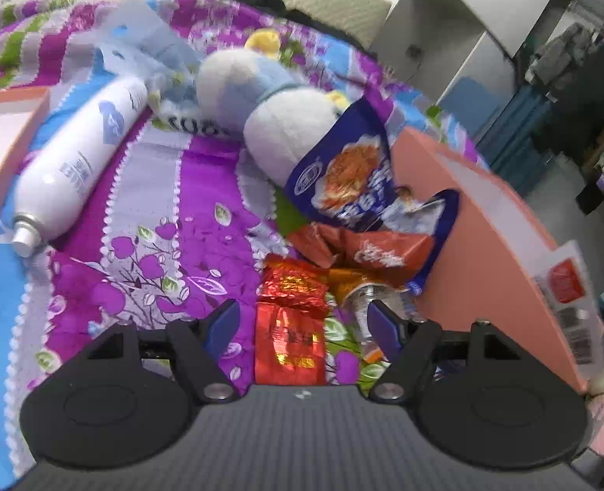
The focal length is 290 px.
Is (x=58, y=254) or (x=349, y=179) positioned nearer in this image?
(x=58, y=254)

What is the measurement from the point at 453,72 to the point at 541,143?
0.790 meters

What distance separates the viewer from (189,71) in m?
0.312

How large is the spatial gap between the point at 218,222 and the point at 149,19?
294 millimetres

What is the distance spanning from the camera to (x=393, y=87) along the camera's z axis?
0.601 metres

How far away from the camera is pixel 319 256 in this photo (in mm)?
252

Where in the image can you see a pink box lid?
[15, 122]

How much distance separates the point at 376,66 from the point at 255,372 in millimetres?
662

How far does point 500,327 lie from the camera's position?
0.195m

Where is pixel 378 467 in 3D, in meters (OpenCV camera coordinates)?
(0.013, 0.039, 0.038)

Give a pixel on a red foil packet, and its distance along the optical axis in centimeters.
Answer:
(290,328), 20.0 centimeters

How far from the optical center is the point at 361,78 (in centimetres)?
53.7

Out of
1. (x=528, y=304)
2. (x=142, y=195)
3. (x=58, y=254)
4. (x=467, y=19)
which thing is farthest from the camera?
(x=467, y=19)

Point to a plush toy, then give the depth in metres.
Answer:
(274, 107), 0.245 metres

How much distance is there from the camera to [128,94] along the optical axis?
23.2 cm

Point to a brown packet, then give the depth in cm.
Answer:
(383,254), 23.2 cm

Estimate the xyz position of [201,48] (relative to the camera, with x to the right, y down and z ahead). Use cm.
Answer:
(-15.2, -29.6, 34.3)

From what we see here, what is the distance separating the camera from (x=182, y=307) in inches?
6.89

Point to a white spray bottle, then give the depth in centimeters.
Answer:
(73, 161), 15.5 centimeters

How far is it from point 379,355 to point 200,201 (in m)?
0.201

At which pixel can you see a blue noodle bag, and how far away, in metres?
[352, 181], 0.261 metres

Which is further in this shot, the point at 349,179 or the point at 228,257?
the point at 349,179

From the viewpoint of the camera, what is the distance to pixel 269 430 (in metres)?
0.049
